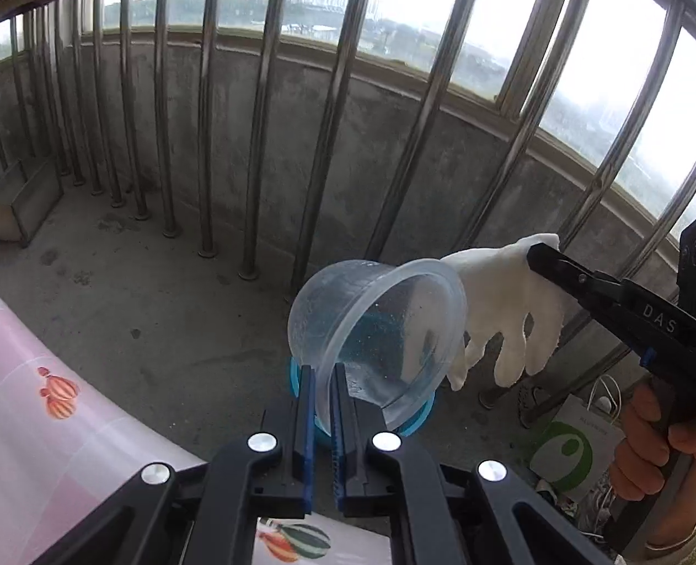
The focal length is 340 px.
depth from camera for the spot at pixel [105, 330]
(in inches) 26.1 in
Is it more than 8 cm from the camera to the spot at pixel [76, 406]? yes
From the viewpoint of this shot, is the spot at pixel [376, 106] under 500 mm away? no
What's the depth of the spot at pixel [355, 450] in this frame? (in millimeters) 77 mm
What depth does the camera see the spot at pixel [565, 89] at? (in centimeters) 45.7 cm
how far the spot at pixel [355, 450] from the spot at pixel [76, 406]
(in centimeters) 22.2 cm
